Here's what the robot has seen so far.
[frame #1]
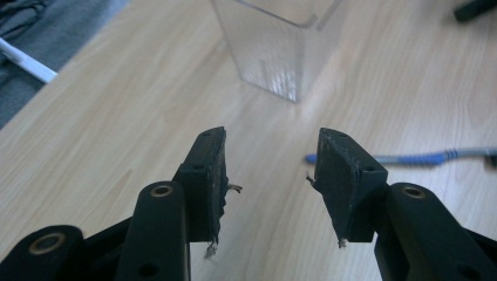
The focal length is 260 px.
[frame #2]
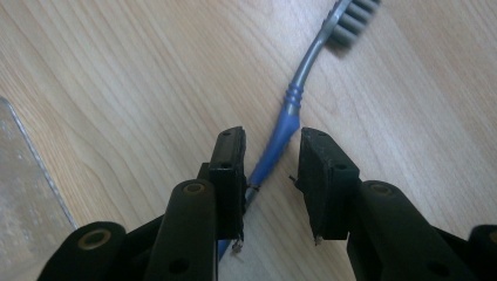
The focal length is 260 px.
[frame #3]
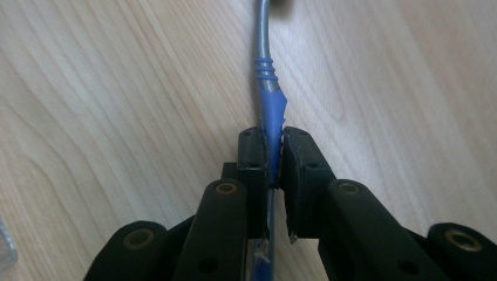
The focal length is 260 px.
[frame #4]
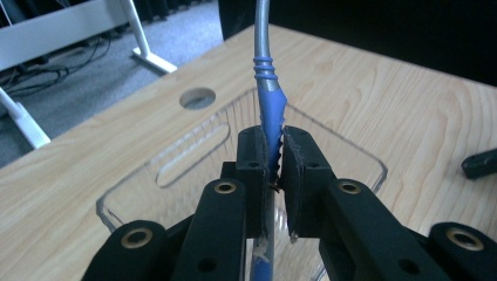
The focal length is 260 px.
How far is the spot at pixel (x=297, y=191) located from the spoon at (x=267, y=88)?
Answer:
4.0 centimeters
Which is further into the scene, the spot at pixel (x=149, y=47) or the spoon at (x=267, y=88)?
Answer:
the spot at pixel (x=149, y=47)
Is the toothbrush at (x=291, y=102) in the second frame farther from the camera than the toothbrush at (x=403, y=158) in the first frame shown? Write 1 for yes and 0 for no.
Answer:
0
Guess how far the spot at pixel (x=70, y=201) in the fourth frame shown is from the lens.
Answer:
24.4 centimeters
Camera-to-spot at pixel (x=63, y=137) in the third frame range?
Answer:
11.2 centimeters
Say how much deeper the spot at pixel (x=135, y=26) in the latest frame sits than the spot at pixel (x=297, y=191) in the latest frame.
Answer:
138.0 centimeters
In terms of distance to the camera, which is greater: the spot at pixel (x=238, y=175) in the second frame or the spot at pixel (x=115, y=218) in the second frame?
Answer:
the spot at pixel (x=115, y=218) in the second frame
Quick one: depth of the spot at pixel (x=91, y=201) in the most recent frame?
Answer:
24.3 centimeters
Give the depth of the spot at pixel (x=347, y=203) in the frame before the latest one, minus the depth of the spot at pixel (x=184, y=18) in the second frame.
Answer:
-6.9 centimeters
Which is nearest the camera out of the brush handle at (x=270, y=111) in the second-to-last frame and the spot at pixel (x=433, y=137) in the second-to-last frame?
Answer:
the brush handle at (x=270, y=111) in the second-to-last frame
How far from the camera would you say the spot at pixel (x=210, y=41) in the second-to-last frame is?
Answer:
11.3 centimeters
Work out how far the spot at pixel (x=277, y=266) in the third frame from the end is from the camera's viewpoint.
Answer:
13.1 centimeters
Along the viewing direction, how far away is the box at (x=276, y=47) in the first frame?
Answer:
21.0 centimeters
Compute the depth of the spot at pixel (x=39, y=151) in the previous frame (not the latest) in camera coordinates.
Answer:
11.2 centimeters
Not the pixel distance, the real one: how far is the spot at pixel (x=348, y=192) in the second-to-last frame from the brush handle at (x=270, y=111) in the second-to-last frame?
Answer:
4.0 centimeters
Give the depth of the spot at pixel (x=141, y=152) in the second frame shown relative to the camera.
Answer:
13.9 centimeters
